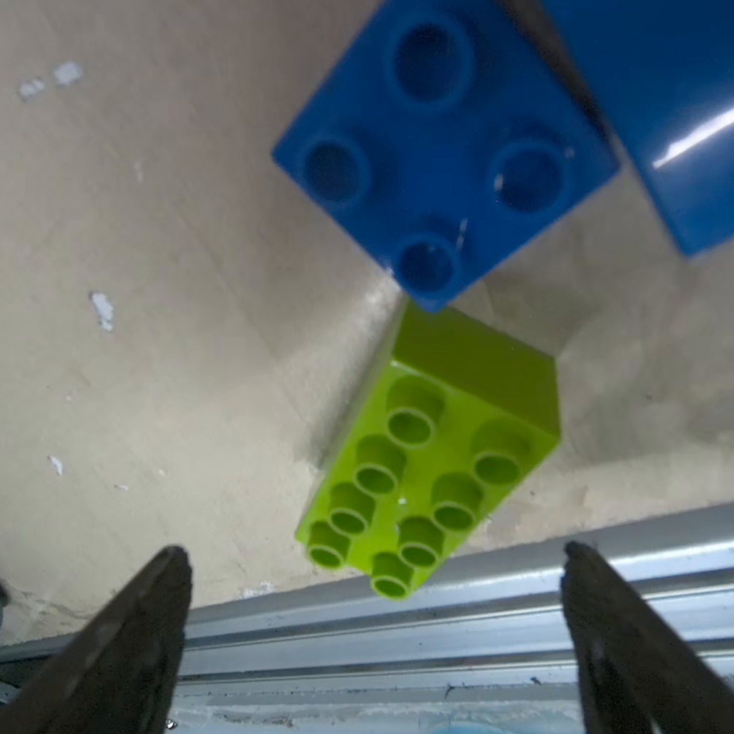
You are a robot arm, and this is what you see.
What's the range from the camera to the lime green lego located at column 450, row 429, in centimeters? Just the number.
8.5
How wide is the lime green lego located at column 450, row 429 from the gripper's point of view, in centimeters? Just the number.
3.1
